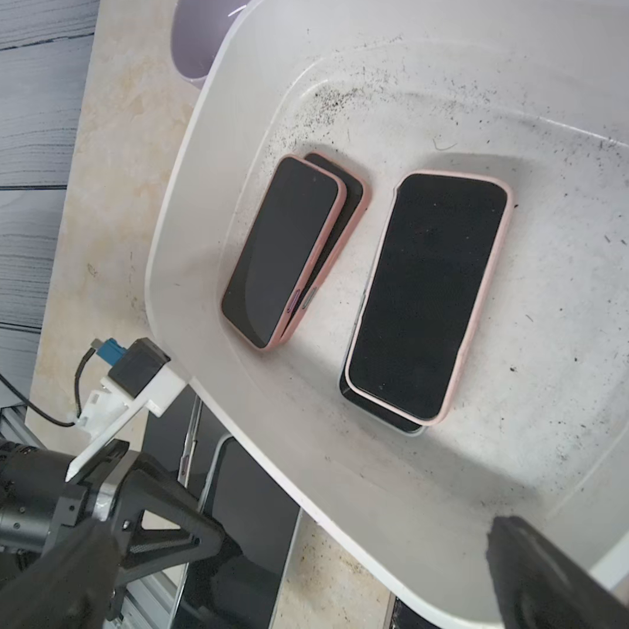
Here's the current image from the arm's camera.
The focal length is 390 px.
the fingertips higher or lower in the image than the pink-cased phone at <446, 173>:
Lower.
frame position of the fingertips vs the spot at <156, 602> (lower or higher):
Higher.
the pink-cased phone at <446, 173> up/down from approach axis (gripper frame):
Up 4.0 centimetres.
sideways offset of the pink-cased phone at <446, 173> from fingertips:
Right 8.8 centimetres.
